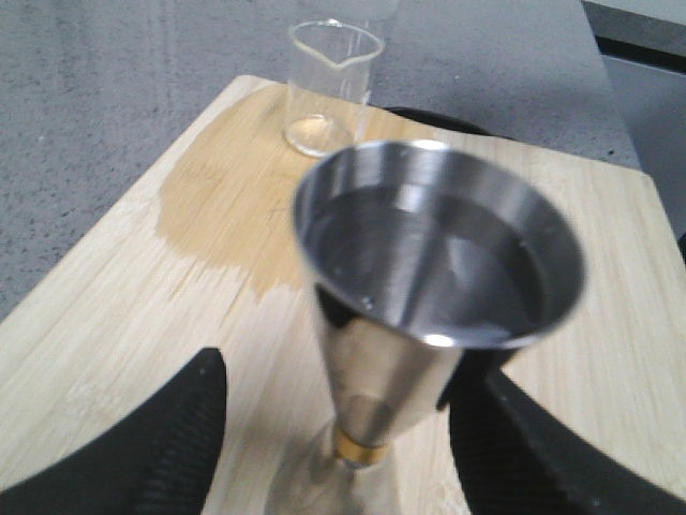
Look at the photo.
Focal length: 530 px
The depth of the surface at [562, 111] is 44.8 centimetres.
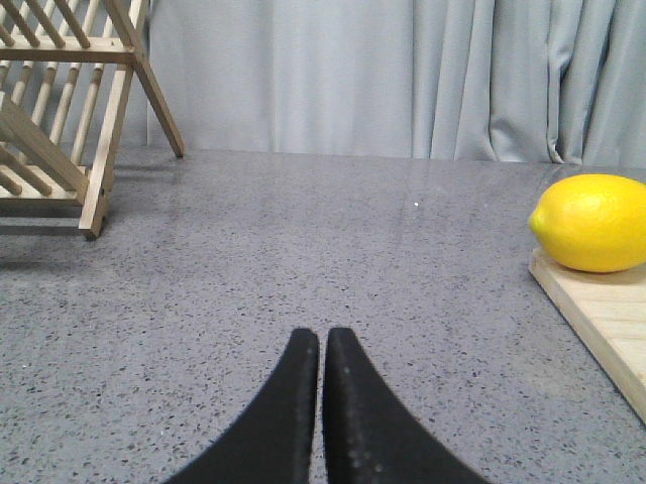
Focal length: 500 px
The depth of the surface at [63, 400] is 23.9 centimetres.
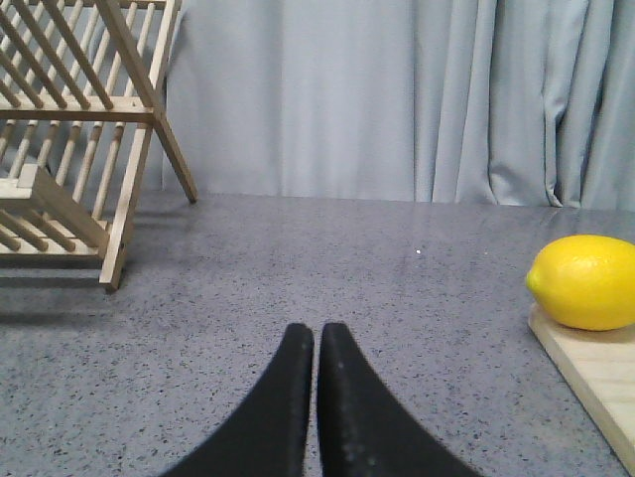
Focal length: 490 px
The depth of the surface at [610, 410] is 25.8 centimetres.
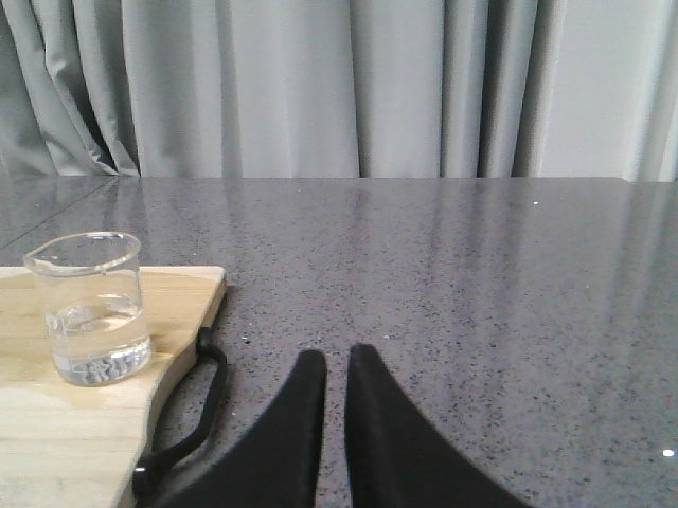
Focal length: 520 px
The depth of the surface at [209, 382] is 27.8 centimetres.
